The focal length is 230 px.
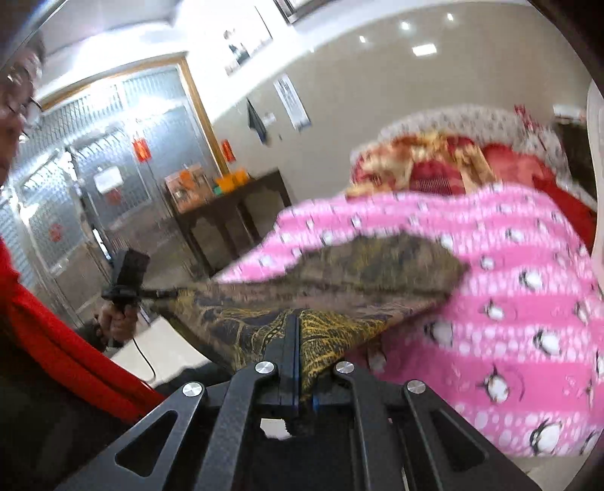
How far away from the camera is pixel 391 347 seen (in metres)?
0.320

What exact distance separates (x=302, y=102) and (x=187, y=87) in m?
1.752

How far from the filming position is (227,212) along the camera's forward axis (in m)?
1.898

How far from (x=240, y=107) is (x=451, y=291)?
8.144 feet

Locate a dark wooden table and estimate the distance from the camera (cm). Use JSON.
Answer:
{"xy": [248, 223], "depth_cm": 283.7}

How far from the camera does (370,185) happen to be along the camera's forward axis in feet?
3.057

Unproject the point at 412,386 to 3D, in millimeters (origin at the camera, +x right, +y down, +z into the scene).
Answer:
(40, 45, 66)

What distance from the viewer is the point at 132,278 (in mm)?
391

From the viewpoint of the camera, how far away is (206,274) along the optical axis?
8.186 ft

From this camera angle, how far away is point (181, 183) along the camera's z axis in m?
2.199

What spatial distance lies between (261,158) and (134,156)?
1.419 meters

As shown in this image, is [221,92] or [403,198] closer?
[403,198]

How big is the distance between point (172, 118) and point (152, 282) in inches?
75.66

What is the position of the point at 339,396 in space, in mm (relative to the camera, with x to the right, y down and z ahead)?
(15, 48, 71)

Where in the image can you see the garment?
(370, 272)

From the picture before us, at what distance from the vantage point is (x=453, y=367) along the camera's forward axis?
0.246 m

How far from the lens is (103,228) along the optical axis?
170.6cm

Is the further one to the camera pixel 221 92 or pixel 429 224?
pixel 221 92

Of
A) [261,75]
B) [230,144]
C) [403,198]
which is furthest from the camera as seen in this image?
[230,144]
